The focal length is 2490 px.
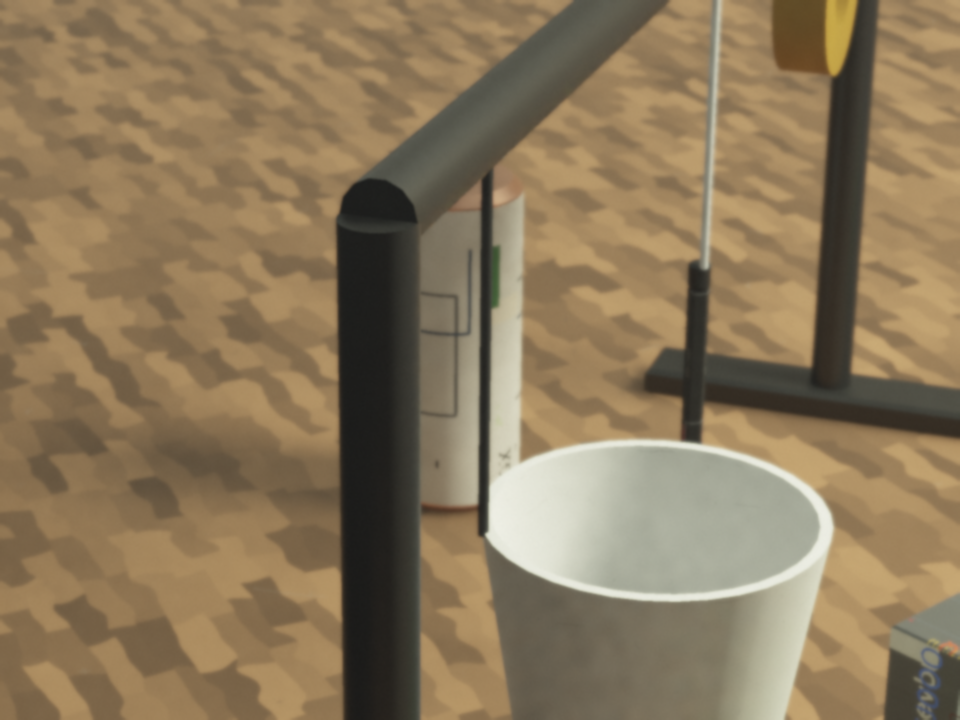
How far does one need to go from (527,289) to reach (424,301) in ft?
0.862

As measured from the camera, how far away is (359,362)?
523 millimetres

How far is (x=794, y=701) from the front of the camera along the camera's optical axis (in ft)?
2.838

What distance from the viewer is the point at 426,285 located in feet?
3.131

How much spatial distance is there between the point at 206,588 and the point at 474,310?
14.7 centimetres

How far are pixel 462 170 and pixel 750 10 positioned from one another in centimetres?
117.8

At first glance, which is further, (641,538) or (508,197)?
(508,197)

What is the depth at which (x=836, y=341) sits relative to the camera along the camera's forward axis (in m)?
1.070

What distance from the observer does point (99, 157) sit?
1392 millimetres

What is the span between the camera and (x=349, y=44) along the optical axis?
160.3 cm

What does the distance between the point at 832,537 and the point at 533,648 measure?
383mm

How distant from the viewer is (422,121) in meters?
1.457

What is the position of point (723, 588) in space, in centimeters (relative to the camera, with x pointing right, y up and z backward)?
(6.6, -6.2, -67.2)

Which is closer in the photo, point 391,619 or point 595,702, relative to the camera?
point 391,619

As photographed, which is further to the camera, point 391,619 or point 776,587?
point 776,587

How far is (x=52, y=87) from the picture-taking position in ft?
4.959

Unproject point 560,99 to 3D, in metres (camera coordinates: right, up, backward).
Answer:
(0.020, 0.063, -0.604)
